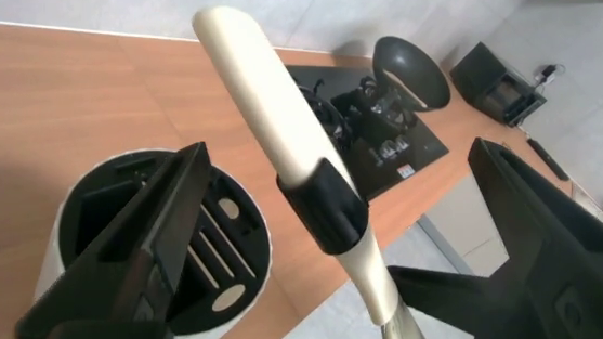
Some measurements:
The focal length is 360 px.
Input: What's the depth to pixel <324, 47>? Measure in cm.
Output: roughly 108.7 centimeters
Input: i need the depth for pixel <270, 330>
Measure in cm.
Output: roughly 44.9 centimeters
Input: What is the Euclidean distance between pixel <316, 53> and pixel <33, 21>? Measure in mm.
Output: roughly 722 millimeters
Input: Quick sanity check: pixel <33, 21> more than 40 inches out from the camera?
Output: no
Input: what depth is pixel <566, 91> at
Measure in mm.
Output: roughly 1642 millimeters
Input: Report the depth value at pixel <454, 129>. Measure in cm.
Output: roughly 133.7 centimeters
